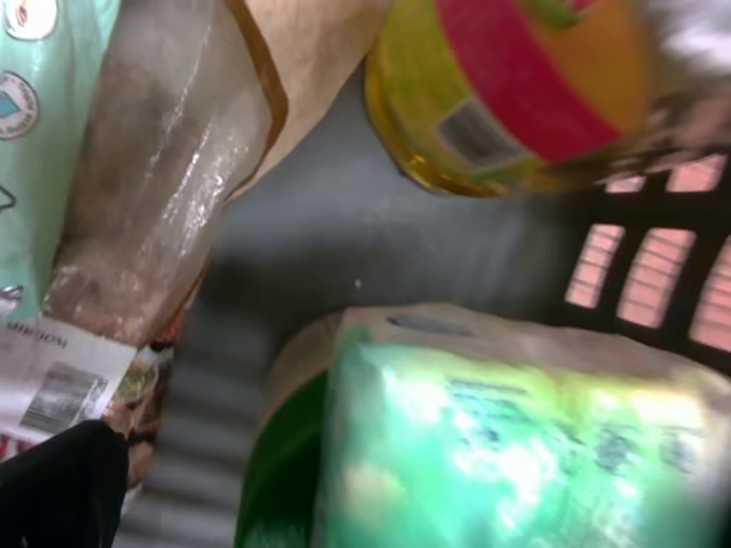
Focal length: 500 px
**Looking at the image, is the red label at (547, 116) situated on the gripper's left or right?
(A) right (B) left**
A

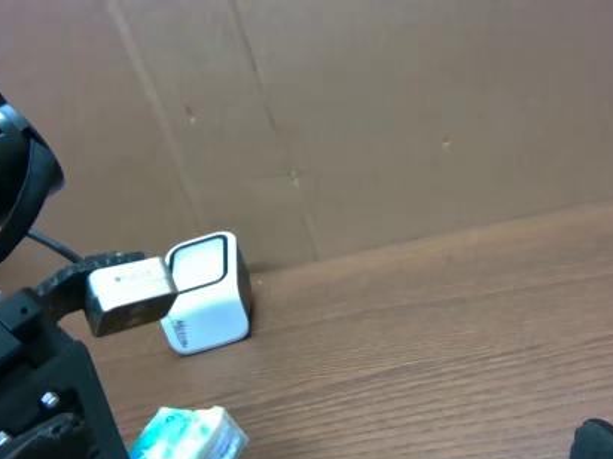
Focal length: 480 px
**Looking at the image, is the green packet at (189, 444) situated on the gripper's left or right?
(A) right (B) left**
B

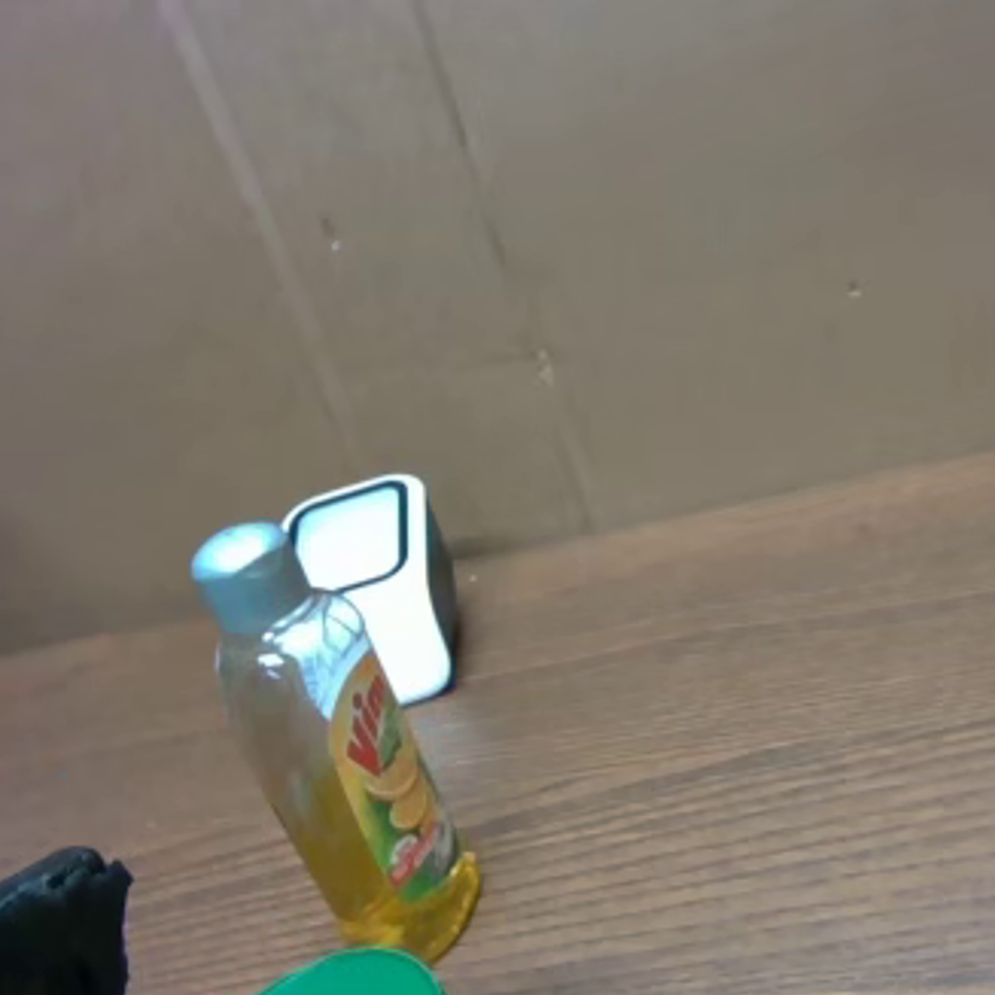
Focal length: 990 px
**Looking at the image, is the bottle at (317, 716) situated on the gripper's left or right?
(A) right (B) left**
B

